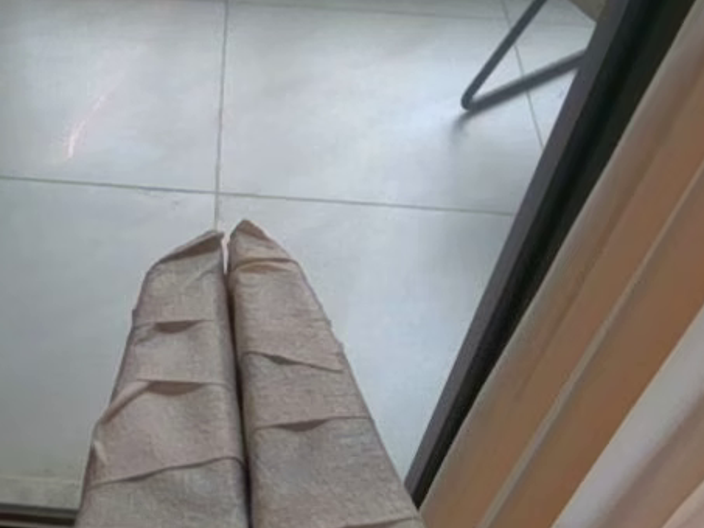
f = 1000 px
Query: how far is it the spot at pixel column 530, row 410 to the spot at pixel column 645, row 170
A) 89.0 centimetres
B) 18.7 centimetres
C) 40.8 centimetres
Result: B
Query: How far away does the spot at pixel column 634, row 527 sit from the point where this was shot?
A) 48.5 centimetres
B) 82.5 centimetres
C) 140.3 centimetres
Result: B
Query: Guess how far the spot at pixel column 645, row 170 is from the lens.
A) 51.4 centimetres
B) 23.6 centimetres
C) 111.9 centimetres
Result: A
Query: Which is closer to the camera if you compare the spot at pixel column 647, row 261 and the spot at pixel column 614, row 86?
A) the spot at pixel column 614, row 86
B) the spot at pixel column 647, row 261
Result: B
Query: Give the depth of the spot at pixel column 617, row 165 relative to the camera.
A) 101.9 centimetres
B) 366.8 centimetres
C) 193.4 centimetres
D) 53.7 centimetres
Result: D
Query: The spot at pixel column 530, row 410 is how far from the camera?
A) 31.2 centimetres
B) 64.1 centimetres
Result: B
